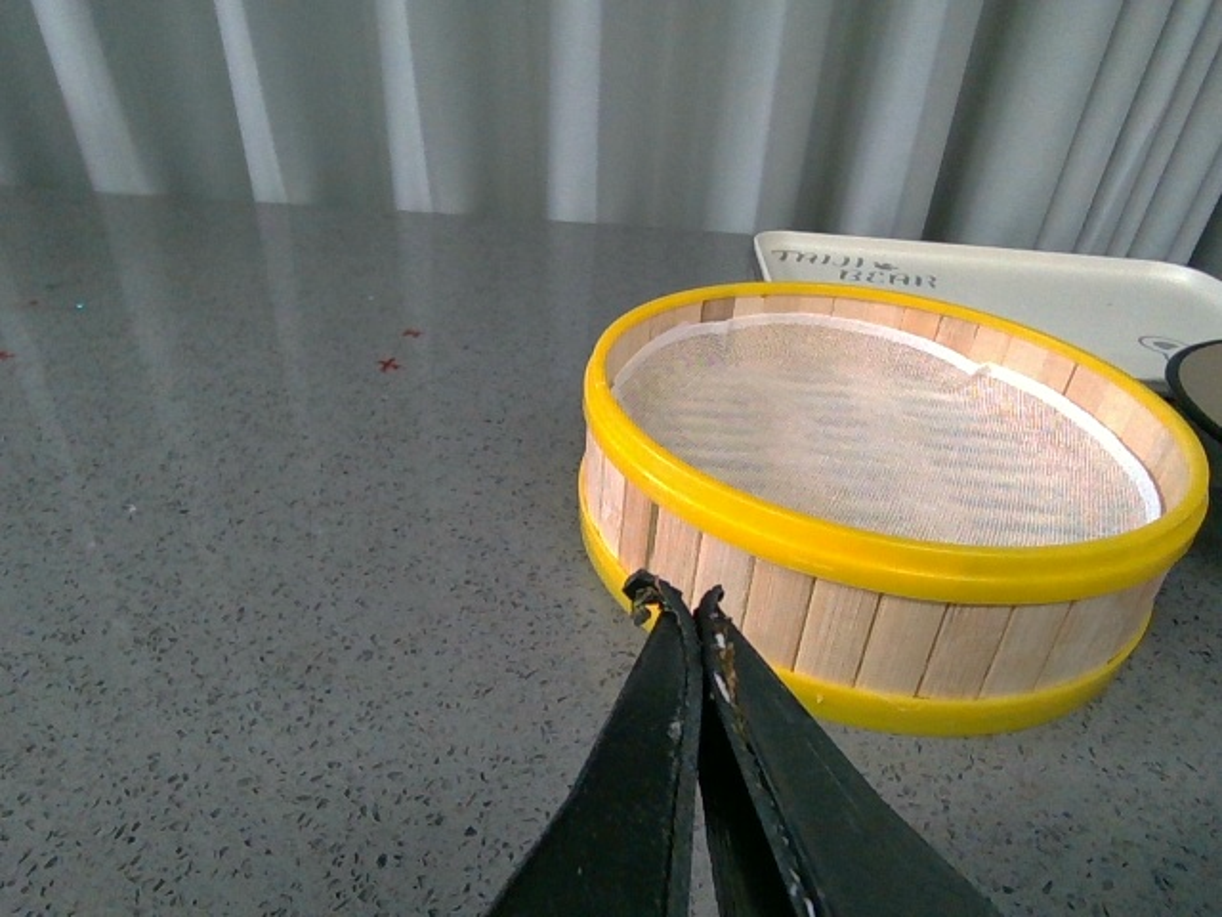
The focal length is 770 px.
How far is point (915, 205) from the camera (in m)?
0.696
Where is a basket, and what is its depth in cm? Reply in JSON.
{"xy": [898, 629], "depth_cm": 20.8}
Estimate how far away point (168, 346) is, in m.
0.437
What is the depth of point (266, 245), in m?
0.621
